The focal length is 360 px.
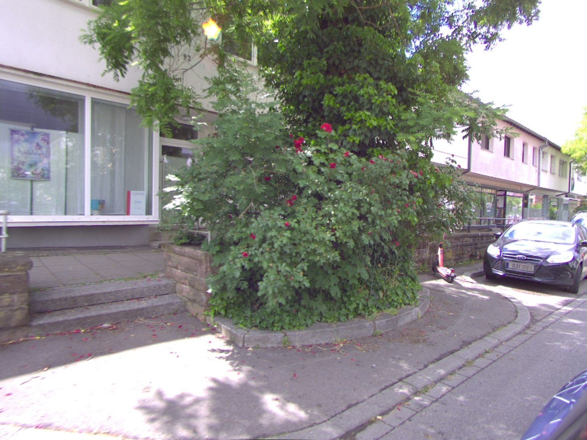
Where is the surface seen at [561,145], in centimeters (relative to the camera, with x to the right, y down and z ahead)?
(2040, -549, 2900)

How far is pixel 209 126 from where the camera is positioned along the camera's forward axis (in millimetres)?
3475

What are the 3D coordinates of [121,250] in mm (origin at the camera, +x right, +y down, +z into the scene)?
(-3357, 573, 6955)

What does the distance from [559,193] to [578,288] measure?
3149 centimetres

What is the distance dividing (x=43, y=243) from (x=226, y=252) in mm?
4519

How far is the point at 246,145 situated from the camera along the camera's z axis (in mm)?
3711

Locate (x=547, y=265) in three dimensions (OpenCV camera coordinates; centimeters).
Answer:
(521, 89, 782)

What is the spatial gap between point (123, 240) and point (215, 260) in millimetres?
4344

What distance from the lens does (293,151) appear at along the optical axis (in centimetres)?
418

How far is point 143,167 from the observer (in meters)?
7.77

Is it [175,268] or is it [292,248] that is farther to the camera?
[175,268]

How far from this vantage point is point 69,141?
6715 millimetres

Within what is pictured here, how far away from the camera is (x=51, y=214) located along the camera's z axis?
254 inches

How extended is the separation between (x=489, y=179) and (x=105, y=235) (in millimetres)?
21545

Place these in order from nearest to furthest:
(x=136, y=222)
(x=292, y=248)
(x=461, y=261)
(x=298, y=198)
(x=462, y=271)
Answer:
(x=292, y=248)
(x=298, y=198)
(x=136, y=222)
(x=462, y=271)
(x=461, y=261)

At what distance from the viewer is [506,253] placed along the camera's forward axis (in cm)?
831

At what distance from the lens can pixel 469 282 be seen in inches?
303

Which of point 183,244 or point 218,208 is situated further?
point 183,244

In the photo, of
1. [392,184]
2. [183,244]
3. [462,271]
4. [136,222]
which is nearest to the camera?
[392,184]

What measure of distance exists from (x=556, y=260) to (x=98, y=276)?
8.62m

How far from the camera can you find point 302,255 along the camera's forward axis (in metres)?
3.80

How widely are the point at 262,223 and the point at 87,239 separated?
511cm

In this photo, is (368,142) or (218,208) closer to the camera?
(218,208)
